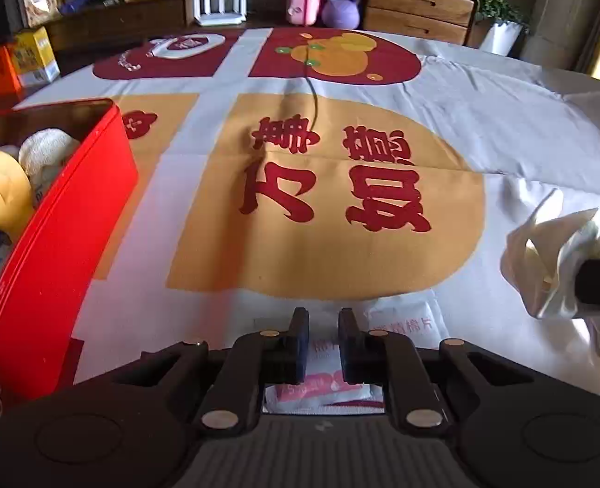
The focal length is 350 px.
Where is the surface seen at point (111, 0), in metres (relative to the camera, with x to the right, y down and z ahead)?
(-0.985, -1.209, 1.249)

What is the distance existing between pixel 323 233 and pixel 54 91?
414mm

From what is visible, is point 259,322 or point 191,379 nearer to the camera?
point 191,379

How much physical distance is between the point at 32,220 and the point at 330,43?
1.421ft

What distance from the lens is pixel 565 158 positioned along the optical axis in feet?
0.980

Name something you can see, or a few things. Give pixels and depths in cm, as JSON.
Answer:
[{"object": "pink-and-white packet", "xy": [326, 382], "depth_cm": 15.3}, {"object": "red box", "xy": [60, 231], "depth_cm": 14.7}]

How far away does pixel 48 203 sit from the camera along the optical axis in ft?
0.444

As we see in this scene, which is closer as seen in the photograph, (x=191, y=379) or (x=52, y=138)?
(x=191, y=379)

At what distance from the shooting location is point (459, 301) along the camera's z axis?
18.3 cm

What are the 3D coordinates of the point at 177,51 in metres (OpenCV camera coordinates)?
(-0.168, -0.254, 0.395)

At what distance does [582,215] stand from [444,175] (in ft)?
0.465

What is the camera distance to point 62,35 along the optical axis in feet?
4.301

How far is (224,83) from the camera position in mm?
335

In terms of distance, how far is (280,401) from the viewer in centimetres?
14.7

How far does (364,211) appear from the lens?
0.224m

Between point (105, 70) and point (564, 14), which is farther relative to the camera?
point (564, 14)

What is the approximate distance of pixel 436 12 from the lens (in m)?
1.243

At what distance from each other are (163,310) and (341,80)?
300 millimetres
